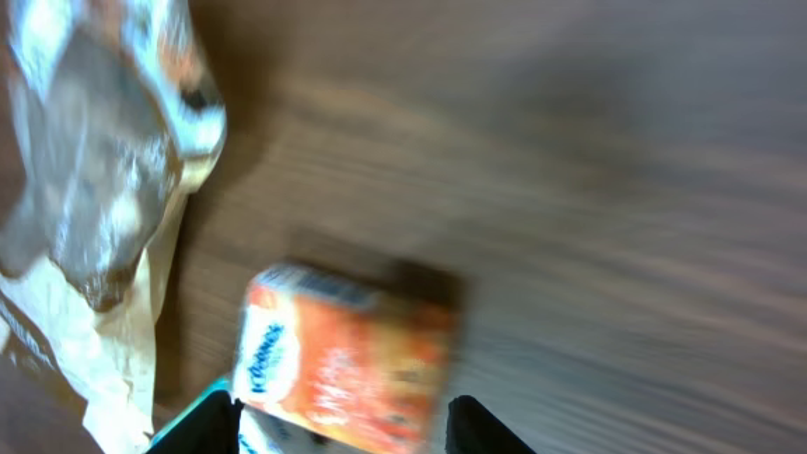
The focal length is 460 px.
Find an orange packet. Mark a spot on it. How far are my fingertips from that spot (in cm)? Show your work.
Where the fingertips would meet: at (353, 417), depth ≈ 9.5 cm
Orange packet: at (345, 344), depth ≈ 15.3 cm
Ahead = object depth − fingertip depth = 15.3 − 9.5 = 5.8 cm
Right of the fingertips ≈ -0.3 cm
Down from the fingertips ≈ -0.3 cm
Total distance = √(ahead² + right² + down²) = √(5.8² + (-0.3)² + (-0.3)²) = 5.8 cm
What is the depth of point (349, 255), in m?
0.176
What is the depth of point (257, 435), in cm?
18.4
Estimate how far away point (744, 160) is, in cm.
12.0
